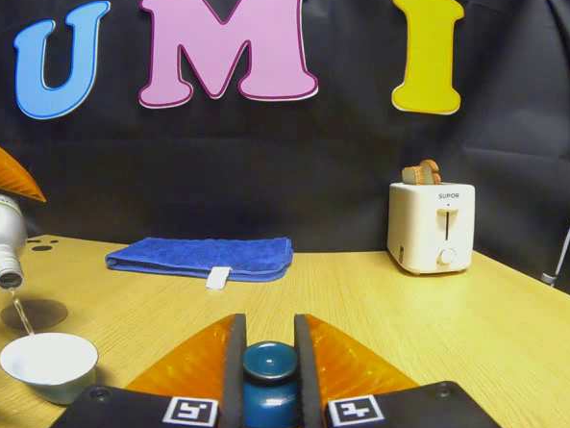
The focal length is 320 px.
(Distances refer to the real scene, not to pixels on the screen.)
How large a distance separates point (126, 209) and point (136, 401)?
0.725 m

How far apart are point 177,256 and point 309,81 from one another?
1.588 feet

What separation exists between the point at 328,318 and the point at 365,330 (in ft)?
0.184

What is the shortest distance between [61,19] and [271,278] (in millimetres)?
899

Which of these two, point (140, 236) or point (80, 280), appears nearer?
point (80, 280)

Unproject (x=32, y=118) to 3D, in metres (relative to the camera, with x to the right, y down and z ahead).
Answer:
(-0.690, -0.276, 0.594)

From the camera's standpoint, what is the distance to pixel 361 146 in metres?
0.614

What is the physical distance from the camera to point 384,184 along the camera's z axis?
0.642 metres

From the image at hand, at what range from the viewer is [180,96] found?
59.1 cm

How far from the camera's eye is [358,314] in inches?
15.02

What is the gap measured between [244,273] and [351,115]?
1.324 ft

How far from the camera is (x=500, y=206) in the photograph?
564 millimetres

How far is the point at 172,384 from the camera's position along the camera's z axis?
0.271 feet

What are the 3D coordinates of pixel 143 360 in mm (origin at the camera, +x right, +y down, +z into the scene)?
(-139, 172, 258)

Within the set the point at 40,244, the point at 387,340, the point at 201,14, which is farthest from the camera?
the point at 40,244

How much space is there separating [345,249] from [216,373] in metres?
0.633

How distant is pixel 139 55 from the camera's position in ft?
1.828

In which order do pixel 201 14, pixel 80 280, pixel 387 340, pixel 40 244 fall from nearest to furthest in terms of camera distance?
pixel 387 340 < pixel 80 280 < pixel 201 14 < pixel 40 244

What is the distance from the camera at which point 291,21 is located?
20.22 inches

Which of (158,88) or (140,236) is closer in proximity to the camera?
(158,88)

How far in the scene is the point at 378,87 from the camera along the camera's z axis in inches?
21.84

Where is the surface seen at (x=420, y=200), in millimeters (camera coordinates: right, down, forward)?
(220, -21, 466)
